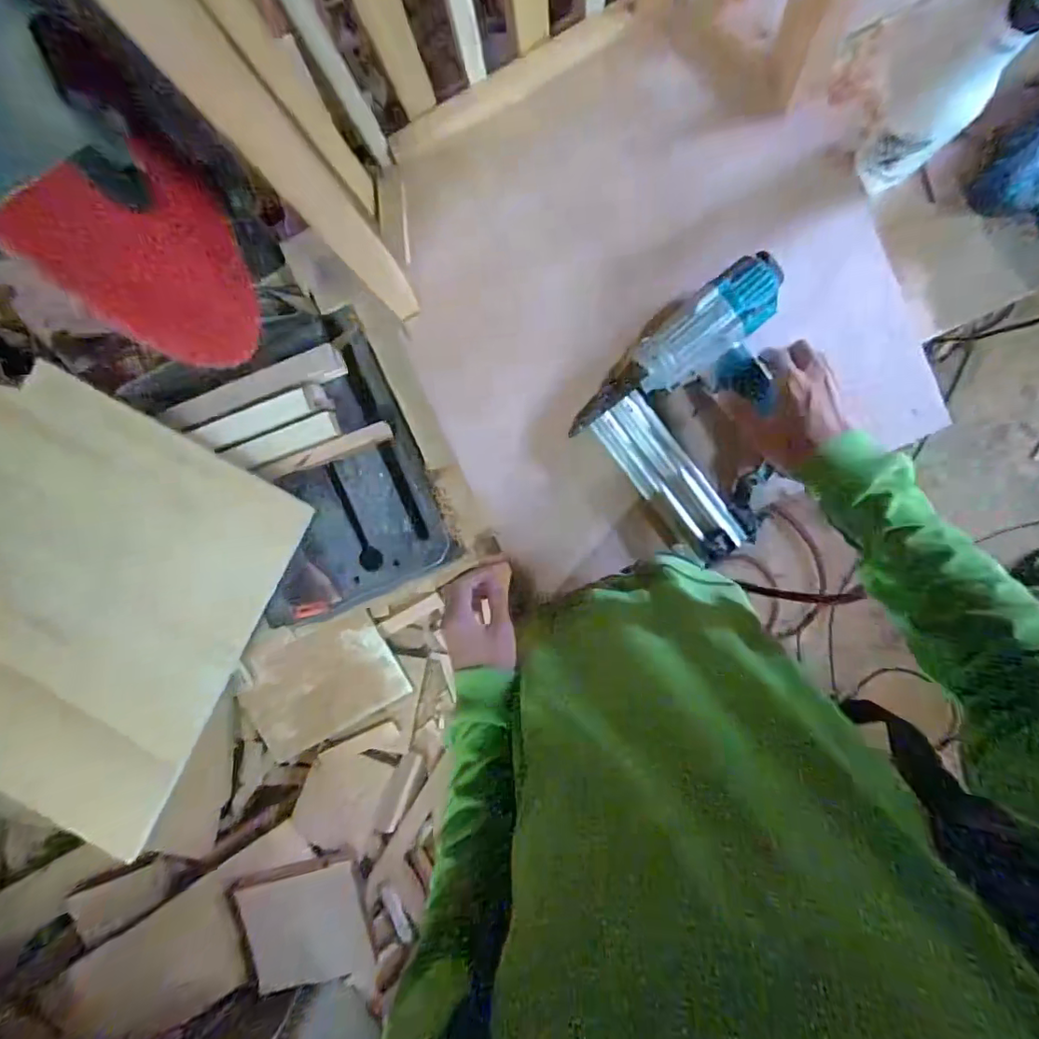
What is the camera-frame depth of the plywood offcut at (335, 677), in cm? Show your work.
Opposite edges: (248, 722), (385, 640)
Physical size across the view ≈ 39.9 cm
Size in the image = √((385 - 248)² + (722 - 640)²) = 160 px
Focal length ≈ 540 px
Depth = focal length · physical size / size in the image = 540 · 39.9 / 160 = 134.7 cm
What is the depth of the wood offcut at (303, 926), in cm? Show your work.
Opposite edges: (239, 924), (368, 924)
Physical size across the view ≈ 30.6 cm
Size in the image = 368 - 239 = 129 px
Depth = focal length · physical size / size in the image = 540 · 30.6 / 129 = 128.1 cm
